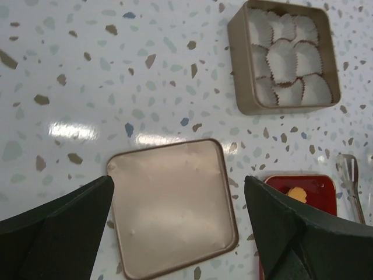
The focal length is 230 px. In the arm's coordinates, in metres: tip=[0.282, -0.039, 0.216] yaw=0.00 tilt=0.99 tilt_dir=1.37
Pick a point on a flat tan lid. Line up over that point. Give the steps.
Flat tan lid: pixel (175, 204)
Where the gripper would land: (143, 173)
Offset right in the picture ≈ 0.050 m
Offset up in the picture ≈ -0.048 m
Picture right, in the arm's axes = (cos(yaw), sin(yaw)) = (cos(0.00), sin(0.00)) = (1.000, 0.000)
Picture up, in the arm's axes = (-sin(yaw), cos(yaw)) = (0.000, 1.000)
Move = offset right × picture right + offset up × picture up = 0.050 × (1.000, 0.000) + (-0.048) × (0.000, 1.000) = (0.050, -0.048) m
Goal = tip + move = (0.282, -0.039) + (0.050, -0.048) = (0.332, -0.087) m
Length of the move = √(0.050² + (-0.048)²) = 0.069 m
Already lined up (within 0.02 m)? 0.069 ≥ 0.02, so no
